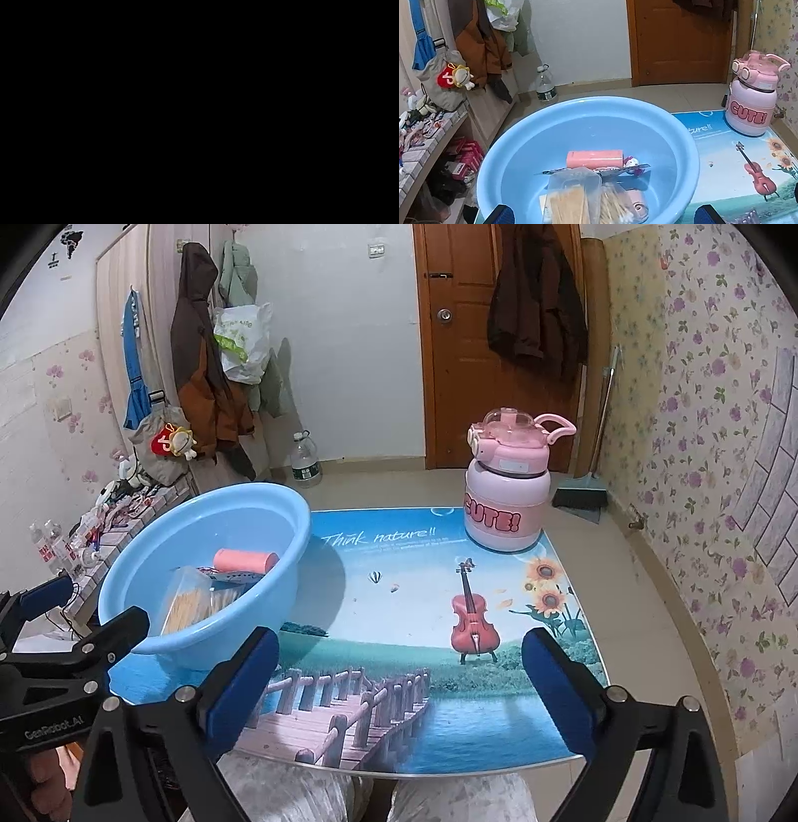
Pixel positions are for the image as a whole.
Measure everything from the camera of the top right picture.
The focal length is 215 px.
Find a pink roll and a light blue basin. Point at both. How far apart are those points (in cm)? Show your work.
Pink roll: pixel (595, 158), depth ≈ 32.4 cm
Light blue basin: pixel (685, 152), depth ≈ 22.5 cm
Difference across the image ≈ 10.3 cm
Depth difference = 32.4 - 22.5 = 9.9 cm
Distance = √(difference across the image² + depth difference²) = √(10.3² + 9.9²) = 14.3 cm
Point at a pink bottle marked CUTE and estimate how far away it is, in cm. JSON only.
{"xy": [751, 96], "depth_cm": 32.0}
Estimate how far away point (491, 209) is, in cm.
18.6
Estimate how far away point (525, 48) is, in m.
1.326
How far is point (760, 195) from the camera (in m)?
0.260
